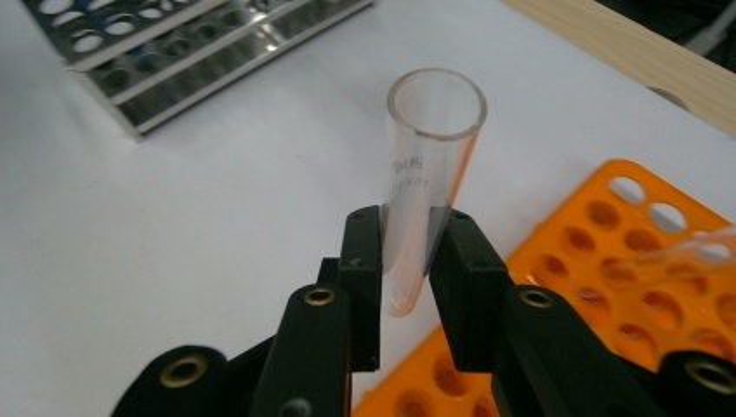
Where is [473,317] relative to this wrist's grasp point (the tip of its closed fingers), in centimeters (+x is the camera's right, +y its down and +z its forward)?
(1.2, 1.5, -3.8)

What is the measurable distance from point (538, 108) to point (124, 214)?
31.0 cm

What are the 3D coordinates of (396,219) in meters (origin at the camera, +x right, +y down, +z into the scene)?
(0.006, 0.002, 0.080)

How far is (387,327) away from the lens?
215 millimetres

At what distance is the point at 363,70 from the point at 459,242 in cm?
26.2

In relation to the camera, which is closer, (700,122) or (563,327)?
(563,327)

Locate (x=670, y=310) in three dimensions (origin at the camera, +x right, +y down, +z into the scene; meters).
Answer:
(0.138, 0.046, 0.171)

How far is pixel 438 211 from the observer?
7.5 cm

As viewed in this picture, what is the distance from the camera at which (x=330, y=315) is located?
0.210 ft

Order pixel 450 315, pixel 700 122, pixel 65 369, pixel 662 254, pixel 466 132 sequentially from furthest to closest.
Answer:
1. pixel 700 122
2. pixel 65 369
3. pixel 662 254
4. pixel 450 315
5. pixel 466 132

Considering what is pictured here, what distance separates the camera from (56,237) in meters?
0.252

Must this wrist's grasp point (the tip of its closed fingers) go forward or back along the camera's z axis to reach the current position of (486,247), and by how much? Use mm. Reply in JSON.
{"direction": "back", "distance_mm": 32}

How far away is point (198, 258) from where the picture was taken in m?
0.241

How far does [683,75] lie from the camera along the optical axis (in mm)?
326

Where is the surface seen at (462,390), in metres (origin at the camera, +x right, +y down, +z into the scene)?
(0.040, 0.076, 0.157)

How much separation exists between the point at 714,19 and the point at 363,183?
1664 mm

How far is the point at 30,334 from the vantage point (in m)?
0.222

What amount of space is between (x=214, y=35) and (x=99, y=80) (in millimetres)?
82

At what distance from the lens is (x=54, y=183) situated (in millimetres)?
273

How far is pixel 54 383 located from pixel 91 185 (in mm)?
132

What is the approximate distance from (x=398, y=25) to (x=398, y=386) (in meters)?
0.301

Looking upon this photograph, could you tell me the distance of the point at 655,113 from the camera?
11.04 inches

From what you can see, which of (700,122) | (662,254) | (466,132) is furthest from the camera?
(700,122)

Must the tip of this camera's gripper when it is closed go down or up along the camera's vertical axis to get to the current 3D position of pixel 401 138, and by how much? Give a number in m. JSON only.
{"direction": "up", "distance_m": 0.018}

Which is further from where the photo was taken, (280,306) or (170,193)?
(170,193)

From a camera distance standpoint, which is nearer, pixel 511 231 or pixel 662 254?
pixel 662 254

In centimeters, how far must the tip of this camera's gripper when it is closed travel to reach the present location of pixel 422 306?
12.1
